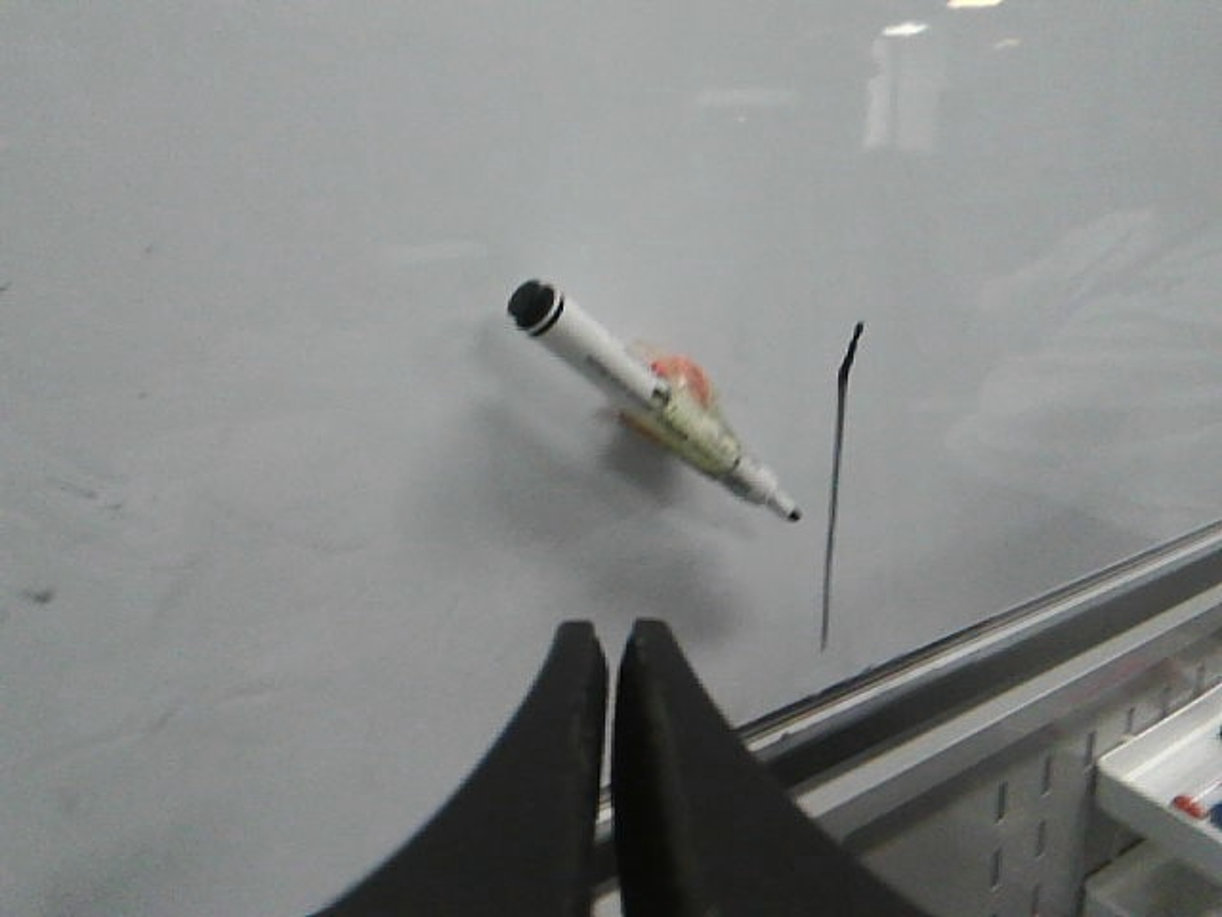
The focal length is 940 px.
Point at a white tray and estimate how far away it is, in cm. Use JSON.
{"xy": [1173, 759], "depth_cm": 55.8}
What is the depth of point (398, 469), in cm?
26.1
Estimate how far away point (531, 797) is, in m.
0.075
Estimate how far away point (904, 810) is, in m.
0.439
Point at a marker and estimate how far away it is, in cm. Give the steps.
Pixel: (659, 405)
Edge pixels: (640, 428), (673, 383)
Size in pixels = √((673 − 640)² + (428 − 383)²) = 56 px
Actual size ≈ 1.7 cm
Depth = focal length × actual size ÷ size in pixels = 940 × 1.7 ÷ 56 = 28.5 cm
